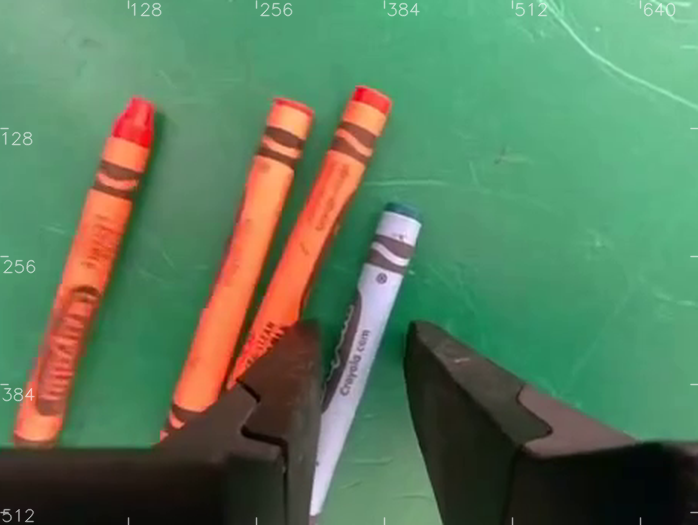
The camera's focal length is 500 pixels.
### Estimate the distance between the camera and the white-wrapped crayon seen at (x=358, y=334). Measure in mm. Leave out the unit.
102

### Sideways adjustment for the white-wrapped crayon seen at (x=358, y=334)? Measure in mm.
left: 4

